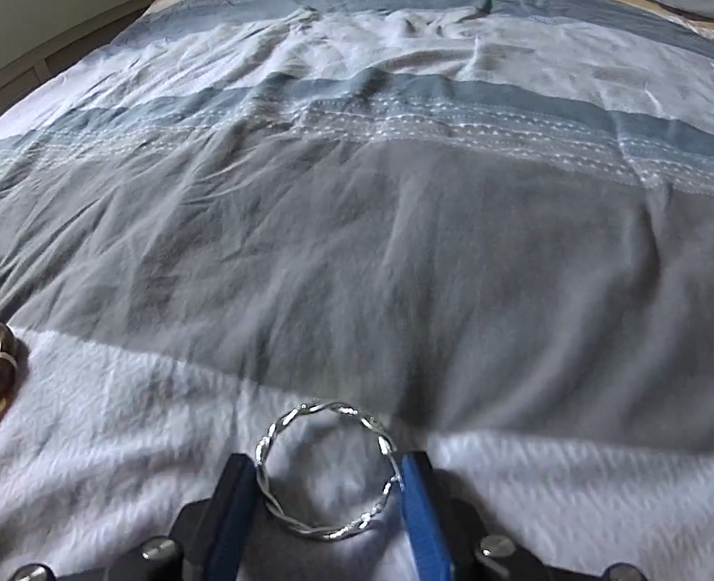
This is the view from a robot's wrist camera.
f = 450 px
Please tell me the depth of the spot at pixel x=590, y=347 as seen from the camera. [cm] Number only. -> 12.9
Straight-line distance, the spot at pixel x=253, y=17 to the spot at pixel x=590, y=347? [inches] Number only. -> 28.7
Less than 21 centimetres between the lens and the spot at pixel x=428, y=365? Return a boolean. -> true
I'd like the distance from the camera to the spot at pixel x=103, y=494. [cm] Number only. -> 10.7
